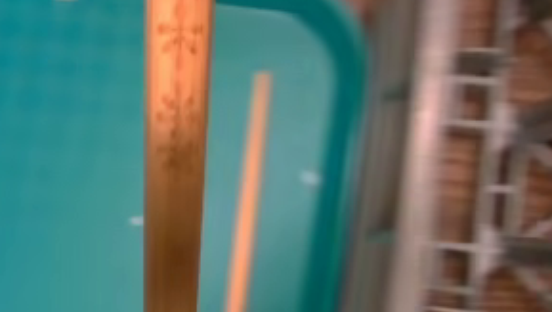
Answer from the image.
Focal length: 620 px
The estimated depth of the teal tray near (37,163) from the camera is 29.6 cm.
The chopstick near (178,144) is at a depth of 7.3 cm.
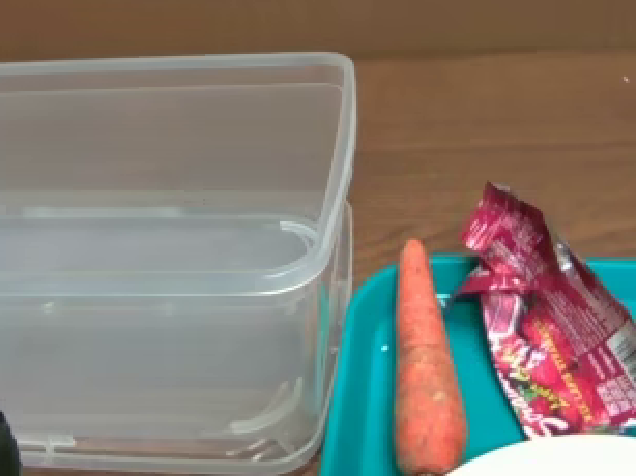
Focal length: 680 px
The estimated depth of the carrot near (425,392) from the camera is 26.5 cm.
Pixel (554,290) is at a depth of 28.9 cm.
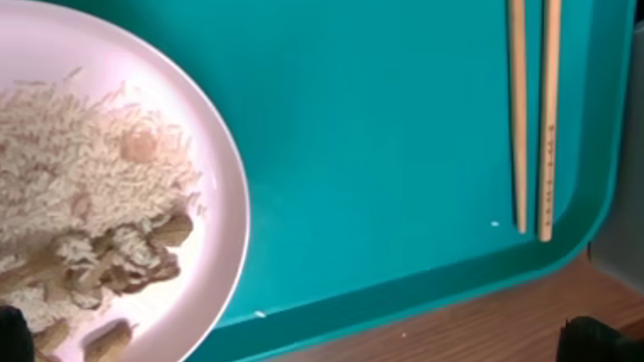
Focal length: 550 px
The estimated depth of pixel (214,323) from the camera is 28.4 cm.
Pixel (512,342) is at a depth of 37.3 cm.
